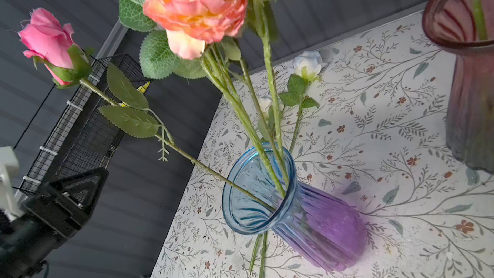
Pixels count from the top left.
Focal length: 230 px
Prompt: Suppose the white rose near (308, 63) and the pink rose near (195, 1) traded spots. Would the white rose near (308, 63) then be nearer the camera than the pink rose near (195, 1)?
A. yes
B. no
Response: A.

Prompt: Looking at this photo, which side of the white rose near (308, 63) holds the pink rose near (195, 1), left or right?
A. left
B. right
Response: A.

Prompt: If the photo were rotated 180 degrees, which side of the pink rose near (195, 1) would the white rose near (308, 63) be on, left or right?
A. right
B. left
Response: B.

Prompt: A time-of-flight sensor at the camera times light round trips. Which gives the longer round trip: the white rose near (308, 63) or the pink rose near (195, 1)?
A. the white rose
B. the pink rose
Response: A.

